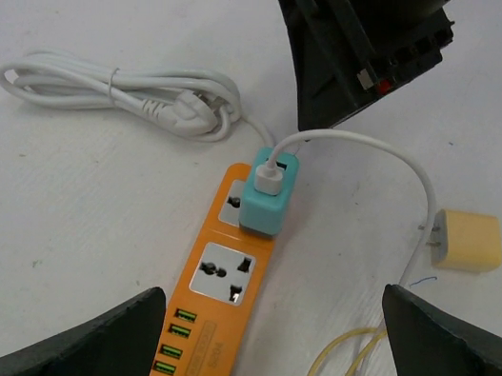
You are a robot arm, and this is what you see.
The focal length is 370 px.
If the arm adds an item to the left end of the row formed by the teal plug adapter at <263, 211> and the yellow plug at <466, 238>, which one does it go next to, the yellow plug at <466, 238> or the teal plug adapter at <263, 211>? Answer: The teal plug adapter
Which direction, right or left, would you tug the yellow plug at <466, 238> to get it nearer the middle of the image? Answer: Left
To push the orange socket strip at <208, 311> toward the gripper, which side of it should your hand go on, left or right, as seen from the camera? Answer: Left
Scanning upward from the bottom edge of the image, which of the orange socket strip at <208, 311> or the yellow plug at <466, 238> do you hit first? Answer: The orange socket strip
